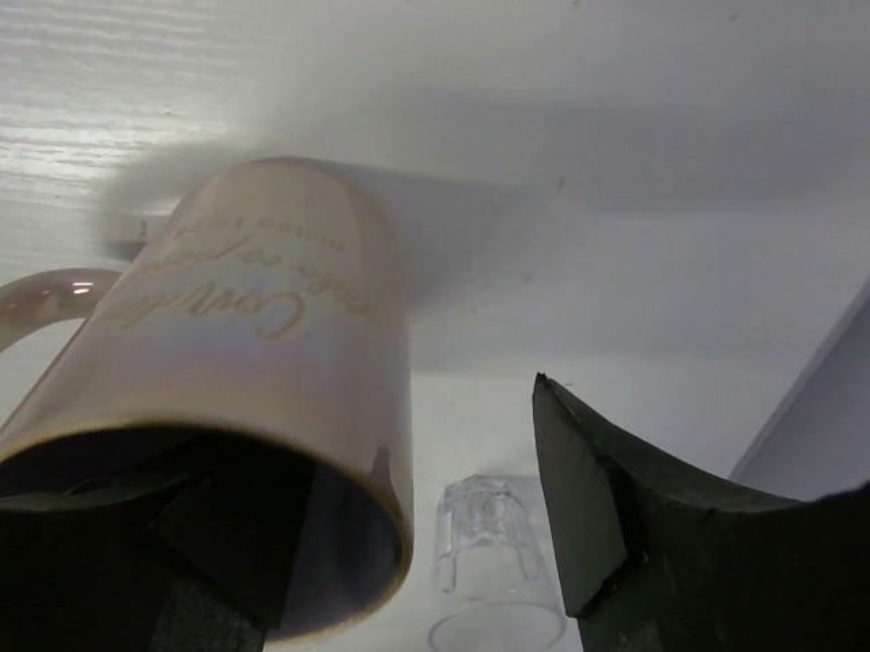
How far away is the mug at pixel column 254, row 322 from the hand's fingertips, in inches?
Looks like 2 in.
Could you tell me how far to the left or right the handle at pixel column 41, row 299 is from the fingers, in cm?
Maybe 12 cm to the left.
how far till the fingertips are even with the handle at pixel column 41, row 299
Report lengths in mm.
26 mm along the approach axis.
